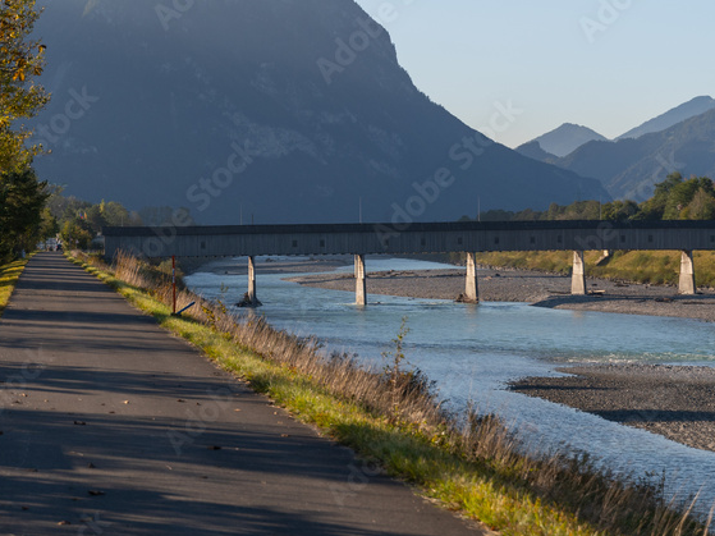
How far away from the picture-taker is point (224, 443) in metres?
13.6

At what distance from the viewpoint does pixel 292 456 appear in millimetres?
12995

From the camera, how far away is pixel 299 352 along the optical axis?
26.3 metres

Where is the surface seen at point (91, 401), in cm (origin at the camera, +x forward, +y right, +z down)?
(1680, -473, 236)

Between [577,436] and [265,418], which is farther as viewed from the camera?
[577,436]

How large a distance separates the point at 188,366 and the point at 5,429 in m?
7.94

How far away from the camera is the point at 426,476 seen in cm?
1182

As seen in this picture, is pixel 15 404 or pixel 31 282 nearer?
pixel 15 404

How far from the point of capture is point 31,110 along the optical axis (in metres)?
32.7

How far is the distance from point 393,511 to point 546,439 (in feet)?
53.5

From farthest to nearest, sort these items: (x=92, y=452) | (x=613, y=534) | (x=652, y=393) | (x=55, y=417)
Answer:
(x=652, y=393)
(x=55, y=417)
(x=92, y=452)
(x=613, y=534)

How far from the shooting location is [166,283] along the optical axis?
6096cm

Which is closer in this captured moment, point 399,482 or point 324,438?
point 399,482

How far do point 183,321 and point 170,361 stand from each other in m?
9.10

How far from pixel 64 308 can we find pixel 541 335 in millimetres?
36782

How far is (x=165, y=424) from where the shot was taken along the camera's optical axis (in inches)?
587

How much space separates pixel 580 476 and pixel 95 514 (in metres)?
7.64

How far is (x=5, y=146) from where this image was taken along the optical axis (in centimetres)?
4160

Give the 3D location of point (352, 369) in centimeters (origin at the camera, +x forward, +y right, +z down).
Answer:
(2342, -14, 246)

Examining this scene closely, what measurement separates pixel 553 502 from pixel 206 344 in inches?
597

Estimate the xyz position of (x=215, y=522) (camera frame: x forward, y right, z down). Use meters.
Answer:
(9.78, -1.45, 2.59)

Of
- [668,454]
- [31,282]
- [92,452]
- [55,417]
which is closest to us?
[92,452]

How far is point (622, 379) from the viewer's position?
4253cm
